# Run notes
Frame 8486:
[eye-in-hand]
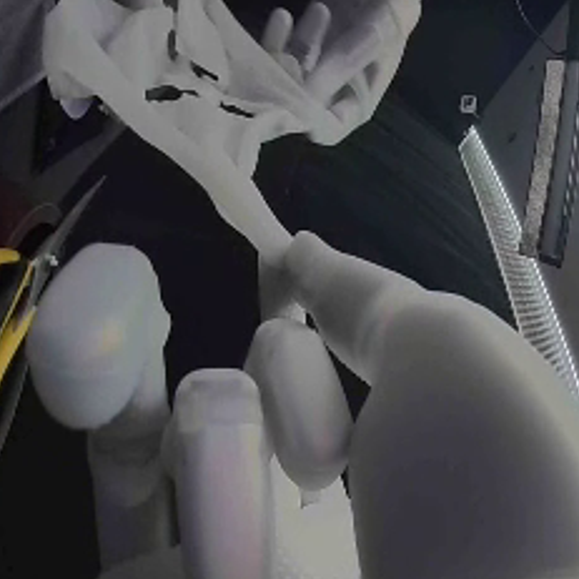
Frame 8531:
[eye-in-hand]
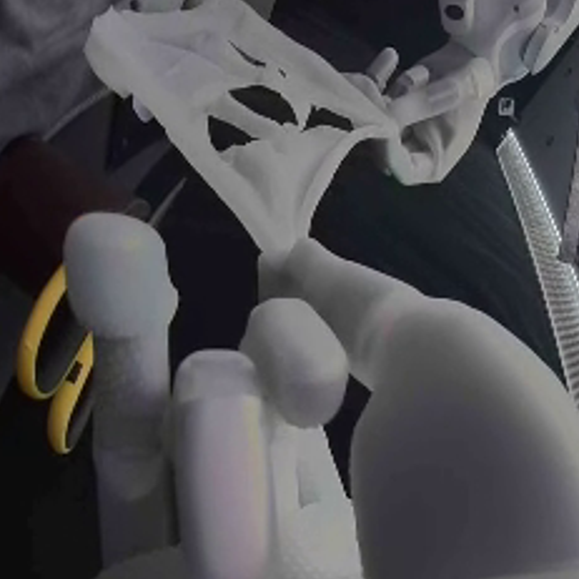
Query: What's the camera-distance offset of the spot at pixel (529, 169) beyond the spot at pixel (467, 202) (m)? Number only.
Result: 0.32
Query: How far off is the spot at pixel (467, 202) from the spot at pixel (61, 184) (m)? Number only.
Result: 2.00
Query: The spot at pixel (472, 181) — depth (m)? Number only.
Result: 1.94
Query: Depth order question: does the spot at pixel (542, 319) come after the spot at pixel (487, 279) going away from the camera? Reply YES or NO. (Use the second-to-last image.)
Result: NO
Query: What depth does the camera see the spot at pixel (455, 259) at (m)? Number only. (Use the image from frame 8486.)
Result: 1.68
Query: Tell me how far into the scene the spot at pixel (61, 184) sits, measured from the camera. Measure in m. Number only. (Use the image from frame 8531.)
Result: 0.19
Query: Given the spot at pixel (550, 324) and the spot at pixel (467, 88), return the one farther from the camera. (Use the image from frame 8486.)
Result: spot at pixel (467, 88)
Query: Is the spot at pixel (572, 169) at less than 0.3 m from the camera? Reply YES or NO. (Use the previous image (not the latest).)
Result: NO
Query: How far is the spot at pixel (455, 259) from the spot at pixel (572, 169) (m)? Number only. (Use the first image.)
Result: 1.22
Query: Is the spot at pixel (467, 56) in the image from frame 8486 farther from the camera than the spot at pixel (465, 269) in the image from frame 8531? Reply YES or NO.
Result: YES
